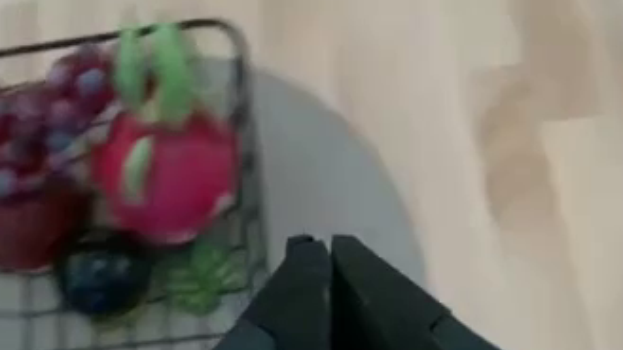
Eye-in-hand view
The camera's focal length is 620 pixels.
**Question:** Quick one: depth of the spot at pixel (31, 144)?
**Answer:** 34.8 cm

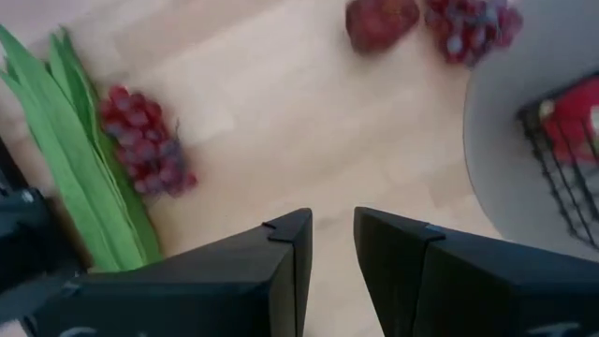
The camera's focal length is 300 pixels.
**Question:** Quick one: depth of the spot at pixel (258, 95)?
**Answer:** 32.2 cm

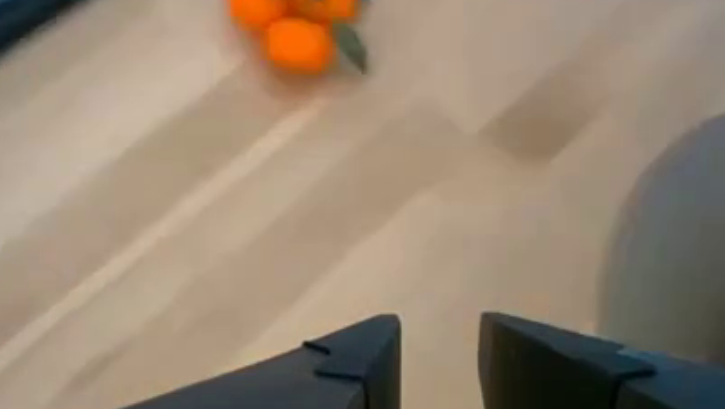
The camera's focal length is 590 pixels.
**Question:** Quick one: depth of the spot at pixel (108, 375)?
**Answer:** 32.6 cm

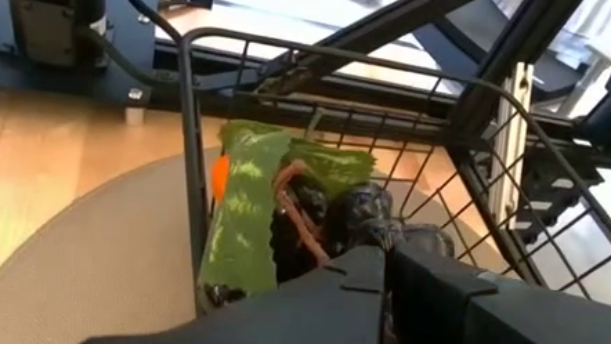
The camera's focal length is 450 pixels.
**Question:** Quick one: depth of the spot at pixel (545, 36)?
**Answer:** 38.0 cm

